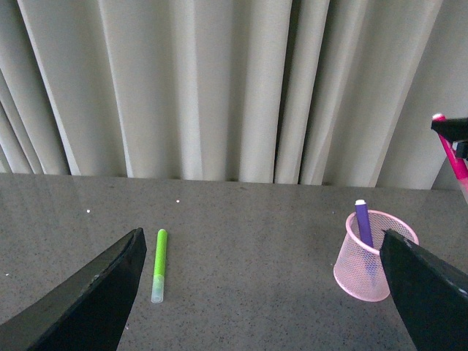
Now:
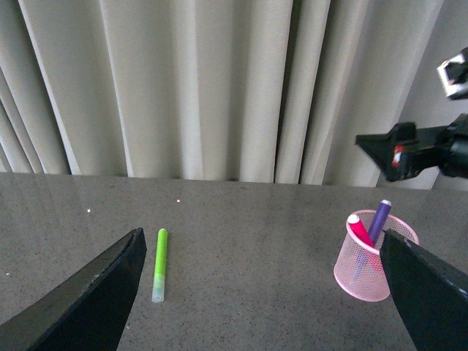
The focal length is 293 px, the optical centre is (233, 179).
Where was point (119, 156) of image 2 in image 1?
[119, 156]
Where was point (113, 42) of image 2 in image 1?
[112, 43]
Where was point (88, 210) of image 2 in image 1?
[88, 211]
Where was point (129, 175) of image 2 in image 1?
[129, 176]
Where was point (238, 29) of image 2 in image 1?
[237, 29]
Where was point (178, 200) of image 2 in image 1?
[177, 201]
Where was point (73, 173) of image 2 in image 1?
[73, 174]
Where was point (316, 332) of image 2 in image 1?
[316, 332]
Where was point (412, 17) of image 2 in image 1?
[411, 17]
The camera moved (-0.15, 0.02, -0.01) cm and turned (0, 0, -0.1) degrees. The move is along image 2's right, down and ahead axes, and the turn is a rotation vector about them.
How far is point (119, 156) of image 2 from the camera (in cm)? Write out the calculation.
Match in image 1: (119, 156)
Lens distortion: small
Corrected for the turn = (119, 156) rotated by (0, 0, 0.1) degrees = (119, 156)
Disparity in x = 119 - 119 = 0 px, too small to triangulate
Estimated depth: about 66.6 cm
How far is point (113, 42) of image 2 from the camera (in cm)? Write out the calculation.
Match in image 1: (112, 43)
Lens distortion: small
Corrected for the turn = (112, 43) rotated by (0, 0, 0.1) degrees = (112, 43)
Disparity in x = 112 - 113 = -1 px, too small to triangulate
Estimated depth: about 49.2 cm
